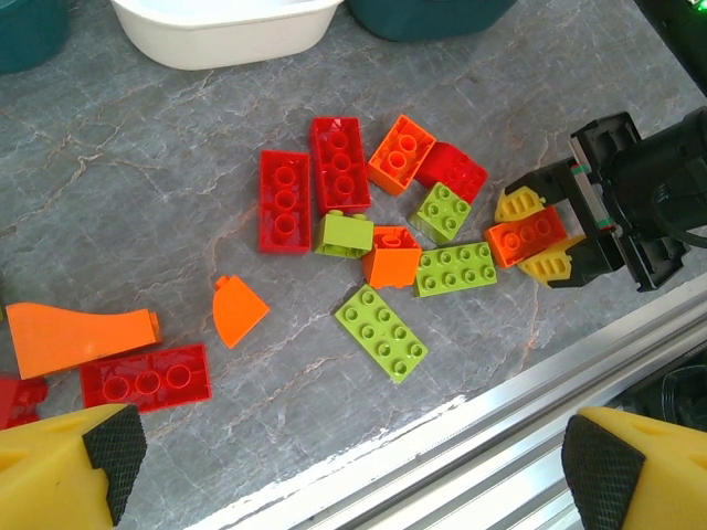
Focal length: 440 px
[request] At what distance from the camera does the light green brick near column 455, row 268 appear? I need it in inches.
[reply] Around 12 inches.
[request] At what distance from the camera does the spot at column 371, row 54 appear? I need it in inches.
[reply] Around 13 inches.
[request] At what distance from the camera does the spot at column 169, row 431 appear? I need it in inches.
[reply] Around 10 inches.
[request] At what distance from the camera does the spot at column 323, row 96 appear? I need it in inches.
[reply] Around 13 inches.
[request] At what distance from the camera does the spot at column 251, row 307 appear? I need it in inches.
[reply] Around 10 inches.
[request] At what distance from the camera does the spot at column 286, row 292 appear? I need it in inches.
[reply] Around 11 inches.
